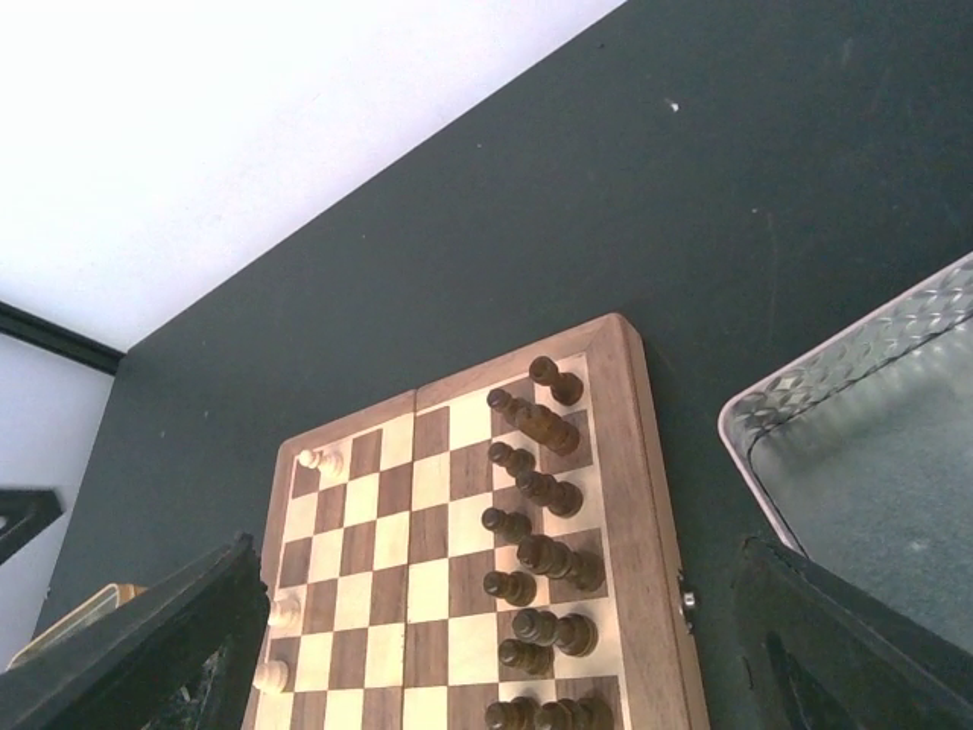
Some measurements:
[request] For the next grasp on the silver tray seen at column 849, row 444, shift left or shift right?
[reply] right
[request] How far must the end effector move forward until its tips are level with the silver tray?
[reply] 13.7 cm
[request] how far is the board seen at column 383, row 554 away from the gripper tips
[reply] 26.8 cm
